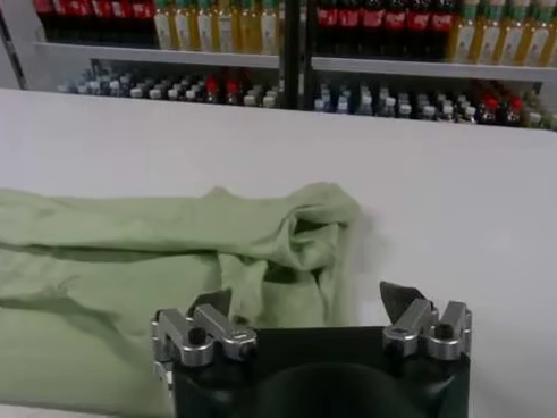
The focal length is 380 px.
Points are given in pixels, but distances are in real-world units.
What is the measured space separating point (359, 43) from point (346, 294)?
3.759 feet

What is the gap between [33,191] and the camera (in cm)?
42.9

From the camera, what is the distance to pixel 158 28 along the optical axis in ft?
4.333

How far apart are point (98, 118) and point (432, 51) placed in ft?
3.516

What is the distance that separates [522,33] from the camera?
112.2 cm

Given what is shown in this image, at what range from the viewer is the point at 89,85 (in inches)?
58.68

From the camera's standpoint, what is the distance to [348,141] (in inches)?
20.97

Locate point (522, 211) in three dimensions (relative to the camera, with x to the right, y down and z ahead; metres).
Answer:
(0.263, 0.003, 0.388)

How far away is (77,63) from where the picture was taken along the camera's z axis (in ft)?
5.447

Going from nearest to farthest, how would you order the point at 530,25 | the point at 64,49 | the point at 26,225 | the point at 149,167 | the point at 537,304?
the point at 537,304
the point at 26,225
the point at 149,167
the point at 530,25
the point at 64,49

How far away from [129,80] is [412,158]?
4.432ft

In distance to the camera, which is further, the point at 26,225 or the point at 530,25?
the point at 530,25

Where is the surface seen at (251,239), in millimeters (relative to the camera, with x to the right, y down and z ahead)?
(-23, 26, 330)

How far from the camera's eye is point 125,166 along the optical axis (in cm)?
47.7

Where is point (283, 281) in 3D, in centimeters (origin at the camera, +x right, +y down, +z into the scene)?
(0.4, 5.9, 31.0)

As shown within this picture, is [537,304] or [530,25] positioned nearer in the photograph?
[537,304]

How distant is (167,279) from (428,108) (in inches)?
47.95

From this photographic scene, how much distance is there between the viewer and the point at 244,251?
319mm

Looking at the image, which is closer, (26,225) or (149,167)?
(26,225)

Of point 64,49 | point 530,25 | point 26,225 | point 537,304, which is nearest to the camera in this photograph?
point 537,304

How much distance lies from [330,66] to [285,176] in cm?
91.5

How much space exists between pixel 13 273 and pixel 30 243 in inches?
1.37

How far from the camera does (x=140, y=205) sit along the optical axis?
391mm
